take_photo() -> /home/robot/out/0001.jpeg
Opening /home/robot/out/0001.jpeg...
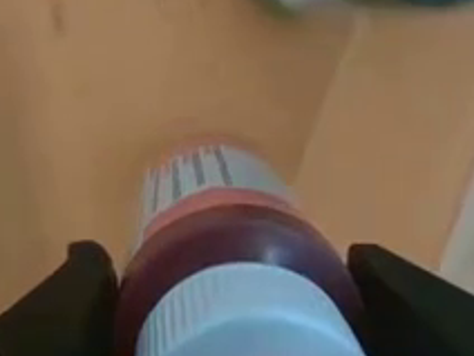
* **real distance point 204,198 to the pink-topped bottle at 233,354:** 3.2 cm
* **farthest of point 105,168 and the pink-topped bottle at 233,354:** point 105,168
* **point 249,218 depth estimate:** 9.6 cm
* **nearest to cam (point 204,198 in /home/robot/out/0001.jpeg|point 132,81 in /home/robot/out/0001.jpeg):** point 204,198 in /home/robot/out/0001.jpeg
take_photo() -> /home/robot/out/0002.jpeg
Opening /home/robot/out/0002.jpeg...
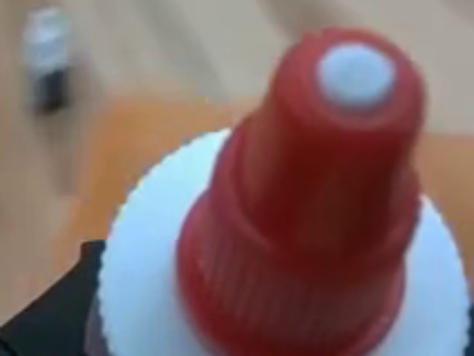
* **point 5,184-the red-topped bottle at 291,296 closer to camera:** the red-topped bottle at 291,296
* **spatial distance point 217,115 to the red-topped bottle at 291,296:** 19.7 cm
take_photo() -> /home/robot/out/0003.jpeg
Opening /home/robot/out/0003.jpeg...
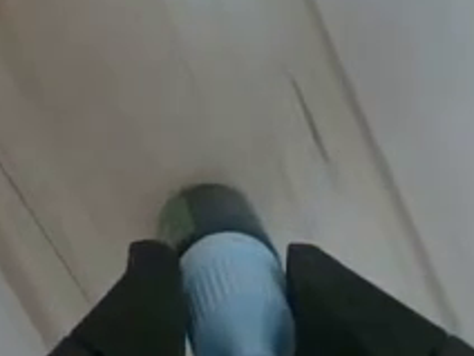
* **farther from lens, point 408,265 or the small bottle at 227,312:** point 408,265
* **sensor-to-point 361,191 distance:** 14.3 cm
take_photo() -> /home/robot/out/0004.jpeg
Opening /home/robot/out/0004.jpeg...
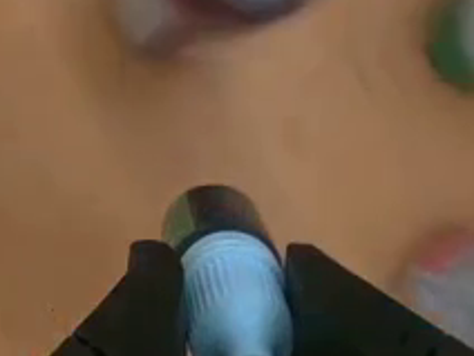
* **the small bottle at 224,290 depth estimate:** 9.7 cm
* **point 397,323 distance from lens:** 8.1 cm
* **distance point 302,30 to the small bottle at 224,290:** 13.1 cm
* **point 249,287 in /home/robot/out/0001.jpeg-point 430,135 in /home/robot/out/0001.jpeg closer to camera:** point 249,287 in /home/robot/out/0001.jpeg
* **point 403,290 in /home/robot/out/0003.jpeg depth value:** 15.1 cm
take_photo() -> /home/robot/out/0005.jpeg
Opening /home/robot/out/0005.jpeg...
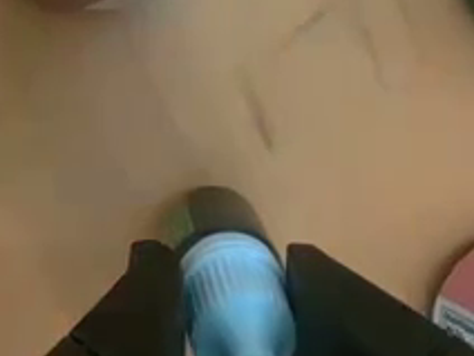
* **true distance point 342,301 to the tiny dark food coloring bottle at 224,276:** 1.8 cm
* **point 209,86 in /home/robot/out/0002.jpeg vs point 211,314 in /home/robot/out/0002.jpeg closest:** point 211,314 in /home/robot/out/0002.jpeg
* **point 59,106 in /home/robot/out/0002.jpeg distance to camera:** 32.3 cm
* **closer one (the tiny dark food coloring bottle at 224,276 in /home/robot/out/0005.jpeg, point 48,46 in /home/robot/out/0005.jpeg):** the tiny dark food coloring bottle at 224,276 in /home/robot/out/0005.jpeg
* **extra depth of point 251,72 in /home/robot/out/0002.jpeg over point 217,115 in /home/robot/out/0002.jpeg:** 9.9 cm
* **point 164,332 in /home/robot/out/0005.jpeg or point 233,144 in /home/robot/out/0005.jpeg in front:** point 164,332 in /home/robot/out/0005.jpeg
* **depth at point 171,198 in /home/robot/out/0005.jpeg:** 13.4 cm
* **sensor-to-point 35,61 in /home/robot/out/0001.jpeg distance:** 18.2 cm
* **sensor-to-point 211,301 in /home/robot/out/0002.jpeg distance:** 6.4 cm
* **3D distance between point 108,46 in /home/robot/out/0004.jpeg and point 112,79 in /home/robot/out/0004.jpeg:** 0.9 cm
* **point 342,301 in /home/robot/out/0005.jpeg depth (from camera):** 8.6 cm
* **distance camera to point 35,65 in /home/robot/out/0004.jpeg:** 19.5 cm
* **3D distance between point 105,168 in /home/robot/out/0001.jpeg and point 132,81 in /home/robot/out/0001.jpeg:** 2.4 cm
